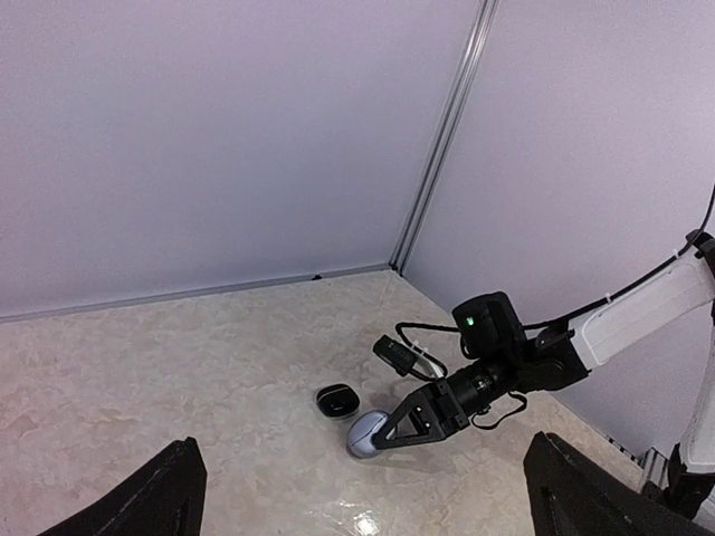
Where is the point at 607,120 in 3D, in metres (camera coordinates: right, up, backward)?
(0.459, 0.275, -0.594)

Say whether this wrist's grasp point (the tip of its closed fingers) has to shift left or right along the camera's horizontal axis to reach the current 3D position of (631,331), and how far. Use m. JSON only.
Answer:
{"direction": "right", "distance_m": 0.289}

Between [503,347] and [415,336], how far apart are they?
276mm

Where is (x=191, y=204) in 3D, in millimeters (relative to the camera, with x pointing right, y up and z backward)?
(-263, 101, -580)

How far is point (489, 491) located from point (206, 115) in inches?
25.51

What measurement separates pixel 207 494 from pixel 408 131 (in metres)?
0.737

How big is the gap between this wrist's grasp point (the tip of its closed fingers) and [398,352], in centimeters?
37.6

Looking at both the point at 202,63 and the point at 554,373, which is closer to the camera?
the point at 554,373

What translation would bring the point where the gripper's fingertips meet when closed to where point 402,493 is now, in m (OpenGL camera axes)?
(0.050, -0.209, -0.311)

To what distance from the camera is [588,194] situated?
0.645 meters

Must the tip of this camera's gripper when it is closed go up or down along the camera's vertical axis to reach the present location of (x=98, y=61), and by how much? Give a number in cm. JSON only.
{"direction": "up", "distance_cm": 31.4}

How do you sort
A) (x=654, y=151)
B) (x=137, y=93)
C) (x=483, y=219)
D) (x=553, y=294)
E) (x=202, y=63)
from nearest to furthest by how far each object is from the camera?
(x=137, y=93) < (x=202, y=63) < (x=654, y=151) < (x=553, y=294) < (x=483, y=219)

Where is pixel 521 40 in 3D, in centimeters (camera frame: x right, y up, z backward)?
(34.3, 48.1, -69.0)

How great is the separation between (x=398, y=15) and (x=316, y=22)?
17.6 centimetres

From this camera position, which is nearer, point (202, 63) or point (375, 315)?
point (202, 63)

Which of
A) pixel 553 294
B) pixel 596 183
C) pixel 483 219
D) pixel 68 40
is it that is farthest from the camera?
pixel 483 219

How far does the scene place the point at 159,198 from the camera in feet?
1.762

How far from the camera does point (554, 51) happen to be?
0.642 meters

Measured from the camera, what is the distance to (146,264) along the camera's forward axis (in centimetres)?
57.6

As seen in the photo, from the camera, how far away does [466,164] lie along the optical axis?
0.836 meters

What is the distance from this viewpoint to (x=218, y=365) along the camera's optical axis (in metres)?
0.503

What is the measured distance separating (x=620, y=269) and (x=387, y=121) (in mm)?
530

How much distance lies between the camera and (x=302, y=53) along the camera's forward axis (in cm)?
55.8

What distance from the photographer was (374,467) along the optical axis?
1.410 ft

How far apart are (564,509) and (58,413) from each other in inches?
19.11

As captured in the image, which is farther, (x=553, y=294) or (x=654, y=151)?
(x=553, y=294)

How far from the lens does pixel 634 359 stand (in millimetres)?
599
